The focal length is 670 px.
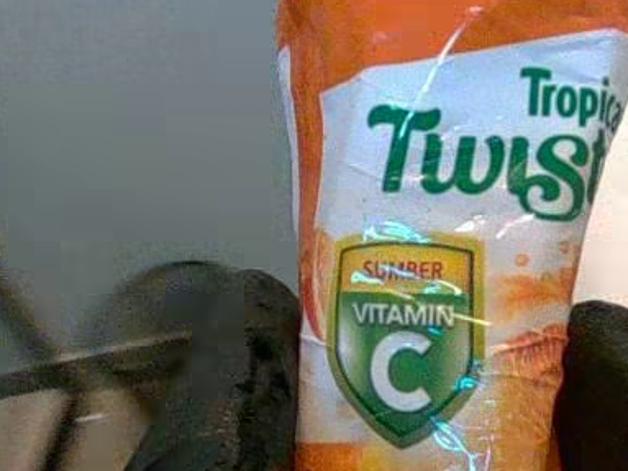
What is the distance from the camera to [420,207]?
0.068m

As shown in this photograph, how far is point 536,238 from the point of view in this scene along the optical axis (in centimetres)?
6.7

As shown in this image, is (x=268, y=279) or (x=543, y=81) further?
(x=268, y=279)

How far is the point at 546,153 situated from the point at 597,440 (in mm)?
32

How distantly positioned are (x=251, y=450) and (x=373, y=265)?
0.071 feet

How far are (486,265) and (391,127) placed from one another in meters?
0.017

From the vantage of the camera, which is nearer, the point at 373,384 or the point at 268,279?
the point at 373,384

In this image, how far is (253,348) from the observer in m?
0.077

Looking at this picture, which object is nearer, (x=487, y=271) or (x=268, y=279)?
(x=487, y=271)

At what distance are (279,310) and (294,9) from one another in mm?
35

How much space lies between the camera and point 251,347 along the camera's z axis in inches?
3.04

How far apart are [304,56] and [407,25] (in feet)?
0.041

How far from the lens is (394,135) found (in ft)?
0.222

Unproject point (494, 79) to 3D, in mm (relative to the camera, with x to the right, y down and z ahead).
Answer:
(18, -16, 67)

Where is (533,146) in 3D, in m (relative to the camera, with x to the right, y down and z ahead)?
(0.022, -0.009, 0.067)

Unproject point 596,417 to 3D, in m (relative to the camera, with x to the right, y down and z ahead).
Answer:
(0.031, 0.020, 0.071)

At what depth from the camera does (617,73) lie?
69 mm

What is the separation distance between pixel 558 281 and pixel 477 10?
29 millimetres

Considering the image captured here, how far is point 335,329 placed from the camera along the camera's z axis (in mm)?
70

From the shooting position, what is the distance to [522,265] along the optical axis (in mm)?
67

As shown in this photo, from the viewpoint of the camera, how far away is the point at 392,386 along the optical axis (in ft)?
0.221
